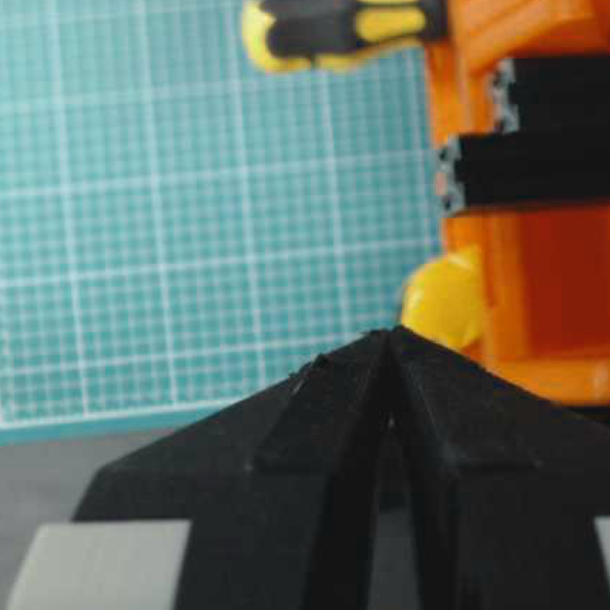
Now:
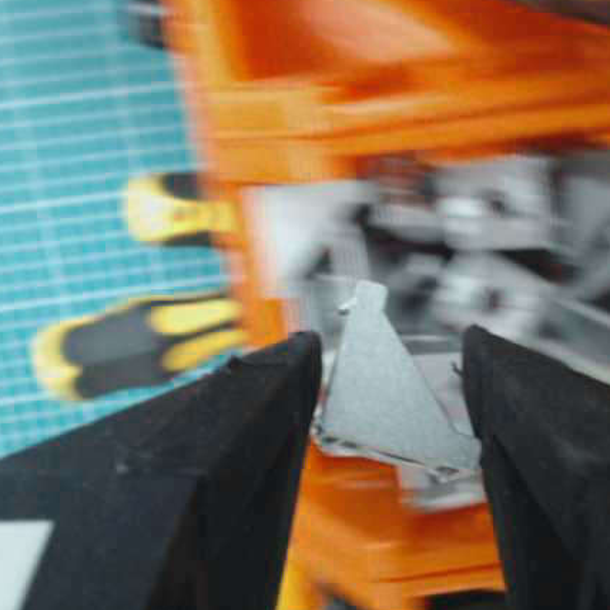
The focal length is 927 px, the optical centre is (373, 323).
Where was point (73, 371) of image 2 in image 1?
[266, 20]
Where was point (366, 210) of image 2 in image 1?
out of view
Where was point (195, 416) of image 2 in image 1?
on the gripper
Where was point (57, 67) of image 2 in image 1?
out of view
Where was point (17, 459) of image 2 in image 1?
on the gripper
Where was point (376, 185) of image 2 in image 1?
out of view
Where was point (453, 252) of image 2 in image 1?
out of view
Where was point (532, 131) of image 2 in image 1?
out of view
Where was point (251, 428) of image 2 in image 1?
on the gripper
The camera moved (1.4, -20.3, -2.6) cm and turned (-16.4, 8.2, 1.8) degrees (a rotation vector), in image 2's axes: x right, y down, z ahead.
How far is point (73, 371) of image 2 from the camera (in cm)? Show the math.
Match in image 1: (266, 20)
Lens distortion: small
Without the rotation = (266, 20) rotated by (16.4, -8.2, -1.8) degrees = (83, -324)
Parallax in y = -324 - 371 = -695 px
Pixels from centre = -324 - 323 = -647 px
Depth = (focal length * move down - pixels from centre * move ahead) / parallax = (927 * (-20.3) - (-647) * (-2.6)) / (-695) = (-18818.1 - 1682.2) / (-695) = -20500.3 / (-695) = 29.5 cm
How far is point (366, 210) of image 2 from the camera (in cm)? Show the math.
Match in image 1: out of view, so can't triangulate
Depth ~ 22.1 cm
